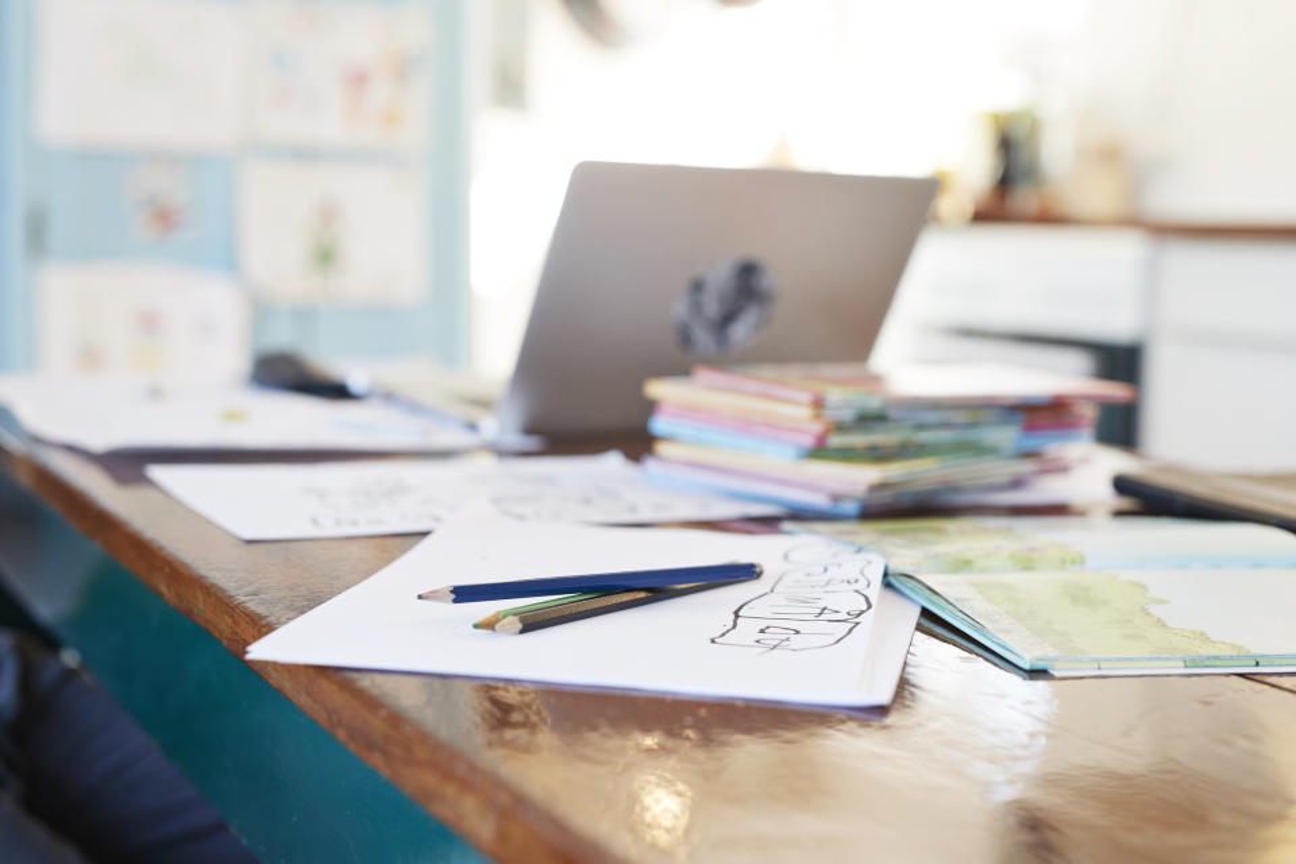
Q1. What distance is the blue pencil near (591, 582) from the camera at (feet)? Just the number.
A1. 3.2

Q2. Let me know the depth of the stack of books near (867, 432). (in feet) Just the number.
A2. 4.3

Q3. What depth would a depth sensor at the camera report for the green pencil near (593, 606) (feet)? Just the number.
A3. 3.1

